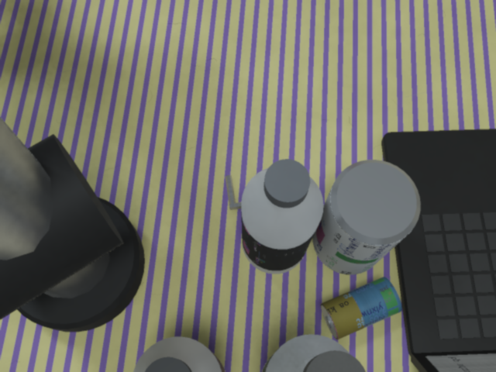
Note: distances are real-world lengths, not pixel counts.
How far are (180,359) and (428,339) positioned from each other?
236mm

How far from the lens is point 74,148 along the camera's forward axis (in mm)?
547

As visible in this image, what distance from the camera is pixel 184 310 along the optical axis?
0.495 metres

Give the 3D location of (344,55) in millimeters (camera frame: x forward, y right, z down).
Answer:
(585, 102, -138)

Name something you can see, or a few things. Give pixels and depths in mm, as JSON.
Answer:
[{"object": "bottle", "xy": [280, 216], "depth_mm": 379}, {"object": "can", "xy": [366, 216], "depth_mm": 398}]

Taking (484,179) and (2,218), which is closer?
(2,218)

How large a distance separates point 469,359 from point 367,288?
98 mm

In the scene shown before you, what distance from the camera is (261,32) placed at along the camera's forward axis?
0.593m

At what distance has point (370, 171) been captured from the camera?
40.9 cm

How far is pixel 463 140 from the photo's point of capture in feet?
1.768

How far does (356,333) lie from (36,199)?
30.1 cm

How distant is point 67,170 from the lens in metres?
0.348

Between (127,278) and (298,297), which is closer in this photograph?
(127,278)

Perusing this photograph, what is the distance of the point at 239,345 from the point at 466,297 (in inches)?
8.05

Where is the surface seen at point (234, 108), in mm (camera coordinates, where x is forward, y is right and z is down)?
(563, -14, -79)

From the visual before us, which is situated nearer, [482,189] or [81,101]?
[482,189]

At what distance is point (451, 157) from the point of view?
1.748 feet

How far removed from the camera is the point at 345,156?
54.6cm
